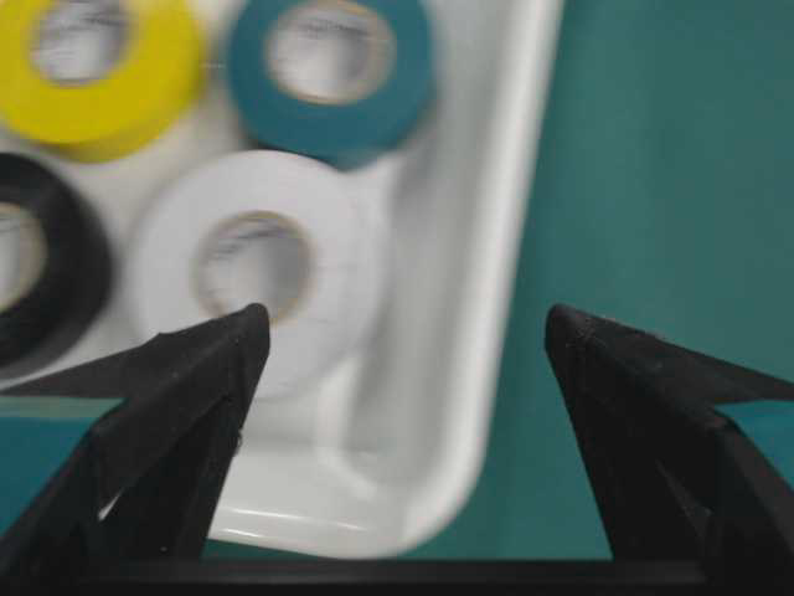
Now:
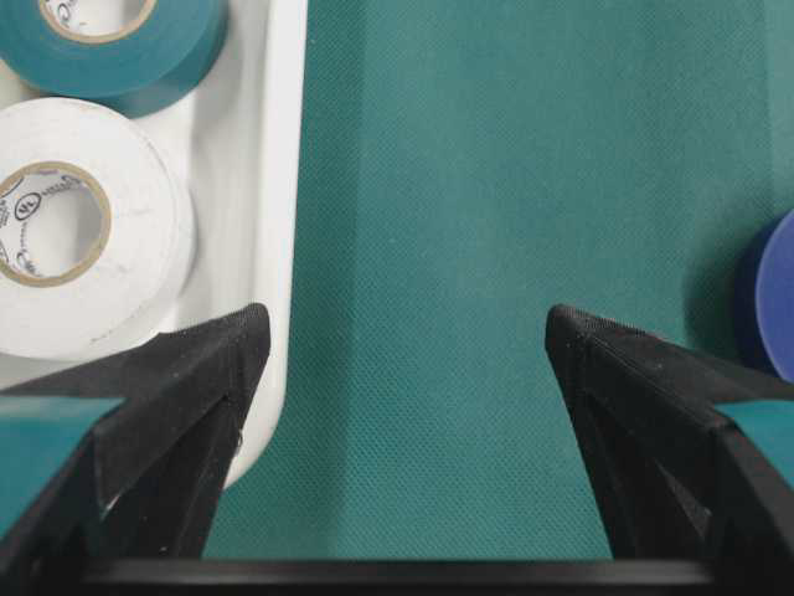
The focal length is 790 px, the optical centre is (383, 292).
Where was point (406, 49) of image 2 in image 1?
[607, 140]
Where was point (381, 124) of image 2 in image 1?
[575, 210]
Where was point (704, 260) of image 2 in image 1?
out of view
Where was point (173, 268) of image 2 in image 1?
[367, 325]
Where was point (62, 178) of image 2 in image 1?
[273, 226]
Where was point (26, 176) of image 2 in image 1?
[244, 222]
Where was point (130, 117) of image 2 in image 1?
[338, 175]
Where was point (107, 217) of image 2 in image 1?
[314, 269]
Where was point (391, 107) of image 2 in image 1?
[587, 195]
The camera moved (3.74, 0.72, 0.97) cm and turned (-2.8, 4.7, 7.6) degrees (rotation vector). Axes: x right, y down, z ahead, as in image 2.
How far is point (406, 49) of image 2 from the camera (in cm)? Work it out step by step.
Match in image 1: (607, 140)
Lens distortion: small
With the camera's turn undone = (607, 140) rotated by (2.8, -4.7, -7.6) degrees = (516, 79)
Shift in x = 516 - 406 = 110 px
Pixels from centre = 516 - 383 = 133 px
Depth = (focal length × move right - pixels from centre × move ahead) / shift = (790 × 3.74 - 133 × 0.97) / 110 = (2954.6 - 129.01) / 110 = 2825.59 / 110 = 25.7 cm
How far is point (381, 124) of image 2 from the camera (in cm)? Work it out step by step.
Match in image 1: (575, 210)
Lens distortion: small
With the camera's turn undone = (575, 210) rotated by (2.8, -4.7, -7.6) degrees = (494, 152)
Shift in x = 494 - 381 = 113 px
Pixels from centre = 494 - 383 = 111 px
Depth = (focal length × move right - pixels from centre × move ahead) / shift = (790 × 3.74 - 111 × 0.97) / 113 = (2954.6 - 107.67) / 113 = 2846.93 / 113 = 25.2 cm
